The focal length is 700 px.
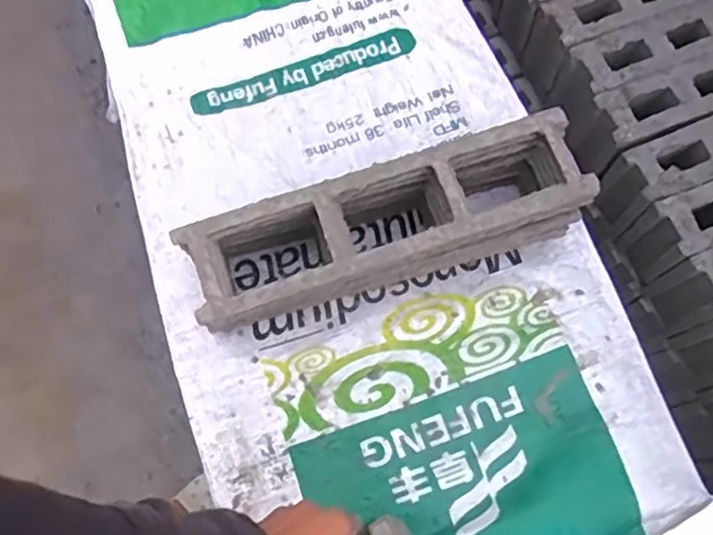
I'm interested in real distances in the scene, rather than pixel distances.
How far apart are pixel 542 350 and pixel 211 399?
0.338 m

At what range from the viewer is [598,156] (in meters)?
1.177

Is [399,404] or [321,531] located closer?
[321,531]

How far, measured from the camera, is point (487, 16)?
1.498 m

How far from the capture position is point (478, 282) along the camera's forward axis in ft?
2.418

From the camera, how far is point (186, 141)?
80.1 cm

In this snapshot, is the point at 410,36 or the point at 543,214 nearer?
the point at 543,214

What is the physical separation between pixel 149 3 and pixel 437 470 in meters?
0.629

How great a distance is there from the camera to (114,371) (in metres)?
1.420

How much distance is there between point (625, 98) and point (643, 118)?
4.5 centimetres

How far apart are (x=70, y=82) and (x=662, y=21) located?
4.226ft

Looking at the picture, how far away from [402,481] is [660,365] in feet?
2.540

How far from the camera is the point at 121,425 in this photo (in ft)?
4.530

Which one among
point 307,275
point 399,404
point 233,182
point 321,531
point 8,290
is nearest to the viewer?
point 321,531

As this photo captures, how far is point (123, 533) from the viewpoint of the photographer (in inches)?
14.45

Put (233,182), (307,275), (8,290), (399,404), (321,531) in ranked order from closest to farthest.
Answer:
(321,531) → (307,275) → (399,404) → (233,182) → (8,290)

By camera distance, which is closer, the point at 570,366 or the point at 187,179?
the point at 570,366

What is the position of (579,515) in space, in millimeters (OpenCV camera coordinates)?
(209, 233, 652)

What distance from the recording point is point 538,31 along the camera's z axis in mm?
1259

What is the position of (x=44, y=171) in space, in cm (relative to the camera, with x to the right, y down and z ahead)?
(-71.1, -21.8, 158.3)

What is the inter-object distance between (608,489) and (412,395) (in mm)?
204

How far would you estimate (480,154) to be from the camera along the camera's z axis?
67.3 centimetres

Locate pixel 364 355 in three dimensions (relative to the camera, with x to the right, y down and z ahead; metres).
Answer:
(0.009, 0.089, 0.709)
